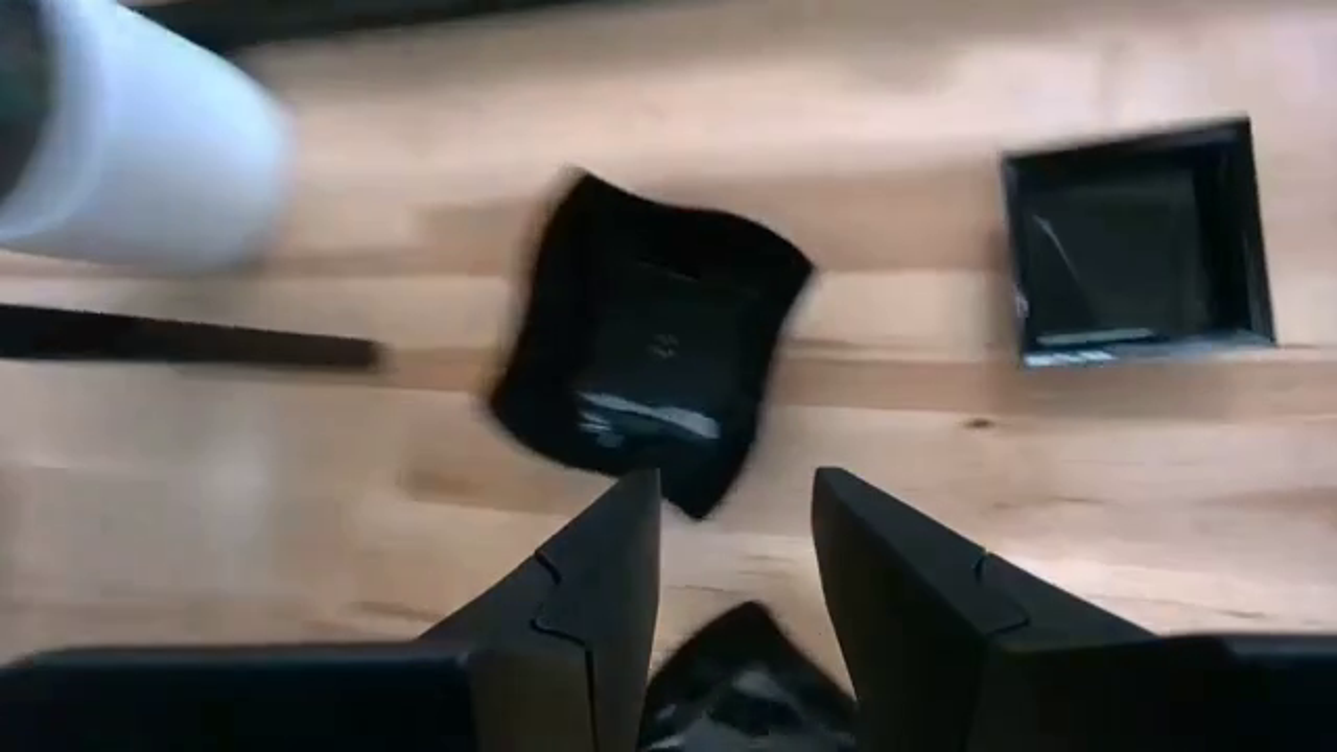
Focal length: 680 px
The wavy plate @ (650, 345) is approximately 9 centimetres in width.
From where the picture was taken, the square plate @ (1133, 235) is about 19 centimetres away.
